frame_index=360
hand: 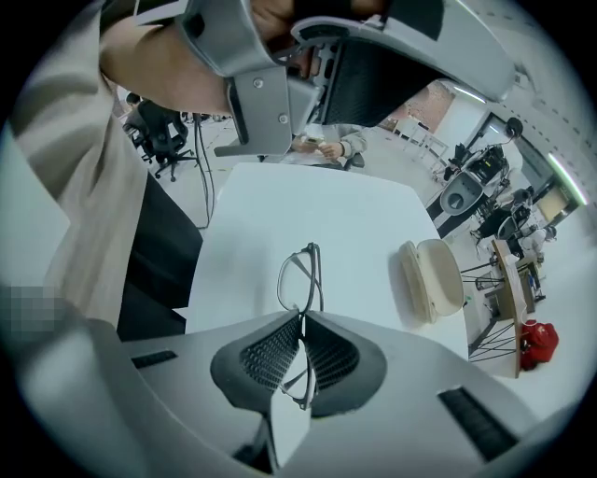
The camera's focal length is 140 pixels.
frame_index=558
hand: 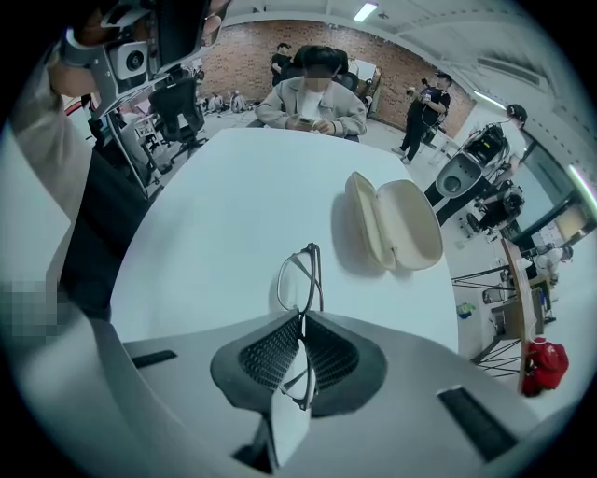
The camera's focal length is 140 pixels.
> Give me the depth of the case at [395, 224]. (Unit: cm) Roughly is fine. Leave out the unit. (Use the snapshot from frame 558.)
23
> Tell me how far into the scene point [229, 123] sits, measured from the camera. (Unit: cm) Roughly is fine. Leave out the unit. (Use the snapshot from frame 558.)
219
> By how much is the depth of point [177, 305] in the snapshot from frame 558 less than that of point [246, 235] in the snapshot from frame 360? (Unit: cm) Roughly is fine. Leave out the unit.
12
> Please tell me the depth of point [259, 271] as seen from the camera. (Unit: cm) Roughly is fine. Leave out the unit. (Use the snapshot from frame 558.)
18
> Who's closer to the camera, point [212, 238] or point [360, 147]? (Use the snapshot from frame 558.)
point [212, 238]
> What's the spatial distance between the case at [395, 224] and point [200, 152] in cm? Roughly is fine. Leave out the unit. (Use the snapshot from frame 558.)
50
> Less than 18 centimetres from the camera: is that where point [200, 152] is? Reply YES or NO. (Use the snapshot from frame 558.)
NO
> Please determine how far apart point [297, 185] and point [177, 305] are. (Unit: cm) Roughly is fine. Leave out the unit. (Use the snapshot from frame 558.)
27
